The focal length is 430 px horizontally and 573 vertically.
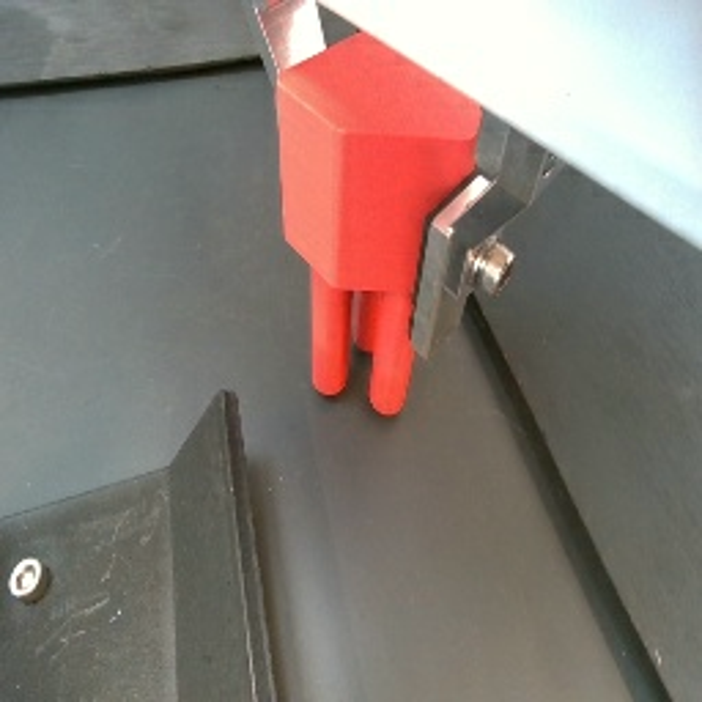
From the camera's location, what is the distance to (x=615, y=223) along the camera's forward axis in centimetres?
17.5

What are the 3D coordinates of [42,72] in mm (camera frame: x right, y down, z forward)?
(-209, -147, 296)

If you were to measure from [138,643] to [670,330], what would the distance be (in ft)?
0.660

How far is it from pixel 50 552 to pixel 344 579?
0.341 feet

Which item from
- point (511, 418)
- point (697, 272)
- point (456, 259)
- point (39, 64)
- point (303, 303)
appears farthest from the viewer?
point (39, 64)

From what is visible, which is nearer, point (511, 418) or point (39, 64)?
point (511, 418)

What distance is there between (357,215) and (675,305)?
120mm

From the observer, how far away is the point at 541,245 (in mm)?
194

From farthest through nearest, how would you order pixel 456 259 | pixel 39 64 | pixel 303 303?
pixel 39 64 → pixel 303 303 → pixel 456 259

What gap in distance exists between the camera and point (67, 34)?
29.6 centimetres

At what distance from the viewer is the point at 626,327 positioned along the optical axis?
164 mm

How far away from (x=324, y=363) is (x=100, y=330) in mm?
113

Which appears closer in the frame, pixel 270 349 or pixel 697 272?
pixel 697 272

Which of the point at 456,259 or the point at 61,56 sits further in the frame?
the point at 61,56

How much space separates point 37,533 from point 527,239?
0.721ft

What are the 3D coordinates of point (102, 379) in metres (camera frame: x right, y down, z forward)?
(-0.108, 0.009, 0.192)

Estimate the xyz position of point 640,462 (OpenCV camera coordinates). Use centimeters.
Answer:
(10.6, 2.9, 15.2)

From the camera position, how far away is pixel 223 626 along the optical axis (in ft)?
0.393

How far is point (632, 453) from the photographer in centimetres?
15.4

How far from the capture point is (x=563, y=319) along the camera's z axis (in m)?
0.180

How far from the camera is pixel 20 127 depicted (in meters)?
0.282

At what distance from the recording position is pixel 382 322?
0.162 m

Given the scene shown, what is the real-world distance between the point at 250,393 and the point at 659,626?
163 millimetres
